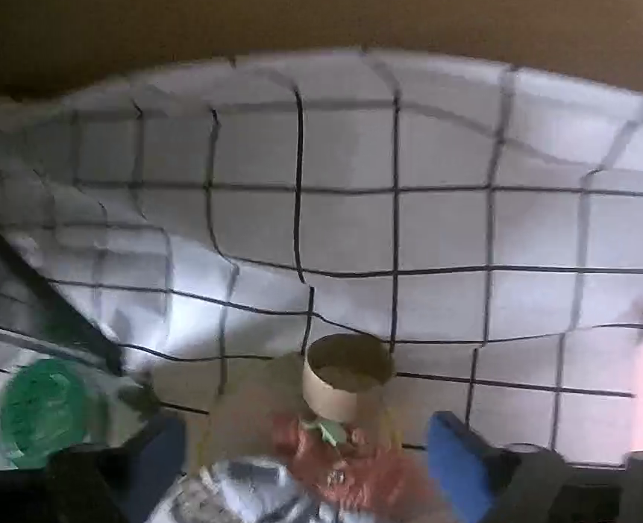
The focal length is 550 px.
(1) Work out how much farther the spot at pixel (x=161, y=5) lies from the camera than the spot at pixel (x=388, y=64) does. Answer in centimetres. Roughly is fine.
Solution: 5 cm
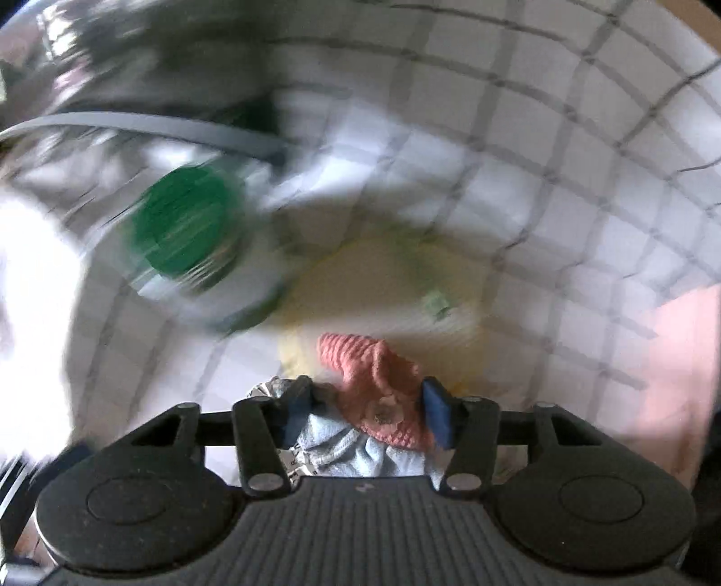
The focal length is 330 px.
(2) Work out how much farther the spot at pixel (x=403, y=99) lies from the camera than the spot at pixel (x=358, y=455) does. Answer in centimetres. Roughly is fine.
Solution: 5 cm
